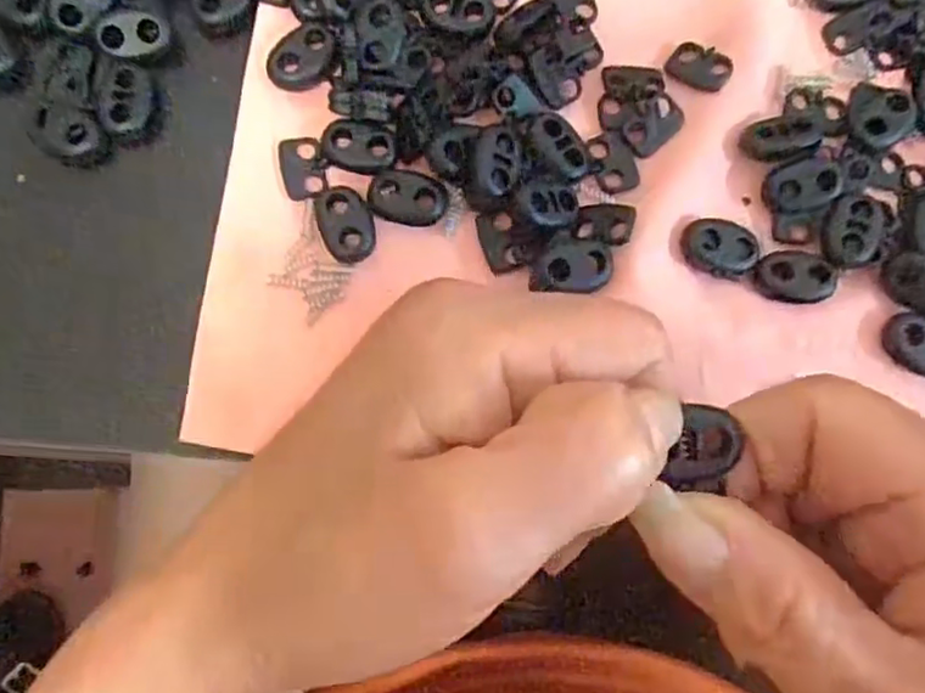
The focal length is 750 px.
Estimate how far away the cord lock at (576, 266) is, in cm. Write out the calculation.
Endpoints: (532, 266), (613, 271)
True span ≈ 2.2 cm
Apparent span = √((613 − 532)² + (271 − 266)²) = 81 px
Depth = focal length × true span / apparent span = 750 × 2.2 / 81 = 20.4 cm
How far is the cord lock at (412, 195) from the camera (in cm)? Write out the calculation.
Endpoints: (368, 187), (448, 206)
True span ≈ 2.3 cm
Apparent span = √((448 − 368)² + (206 − 187)²) = 82 px
Depth = focal length × true span / apparent span = 750 × 2.3 / 82 = 21.0 cm
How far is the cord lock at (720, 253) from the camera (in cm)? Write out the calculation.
Endpoints: (680, 249), (760, 249)
True span ≈ 2.2 cm
Apparent span = 760 − 680 = 80 px
Depth = focal length × true span / apparent span = 750 × 2.2 / 80 = 20.6 cm
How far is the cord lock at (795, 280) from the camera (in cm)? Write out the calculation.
Endpoints: (752, 276), (838, 276)
True span ≈ 2.4 cm
Apparent span = 838 − 752 = 86 px
Depth = focal length × true span / apparent span = 750 × 2.4 / 86 = 20.9 cm
